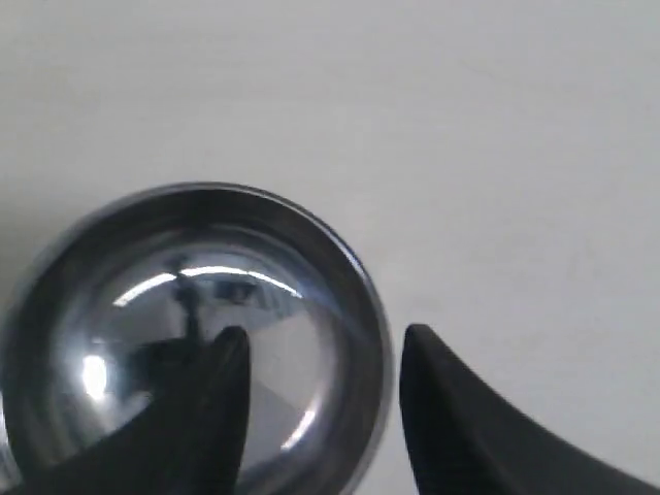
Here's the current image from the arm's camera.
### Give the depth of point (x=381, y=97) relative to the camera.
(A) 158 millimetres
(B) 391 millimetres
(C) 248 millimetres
(C) 248 millimetres

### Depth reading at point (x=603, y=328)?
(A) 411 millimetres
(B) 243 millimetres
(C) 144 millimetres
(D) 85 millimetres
(B) 243 millimetres

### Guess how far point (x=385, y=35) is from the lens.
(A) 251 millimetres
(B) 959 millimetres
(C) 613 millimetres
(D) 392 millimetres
(A) 251 millimetres

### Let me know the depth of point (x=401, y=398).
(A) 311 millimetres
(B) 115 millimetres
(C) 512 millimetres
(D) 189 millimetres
(B) 115 millimetres

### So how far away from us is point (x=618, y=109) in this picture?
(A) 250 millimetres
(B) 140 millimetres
(A) 250 millimetres

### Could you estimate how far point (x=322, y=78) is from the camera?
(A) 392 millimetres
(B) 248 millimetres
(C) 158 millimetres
(B) 248 millimetres

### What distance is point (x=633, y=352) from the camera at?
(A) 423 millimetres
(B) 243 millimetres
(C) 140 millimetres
(B) 243 millimetres

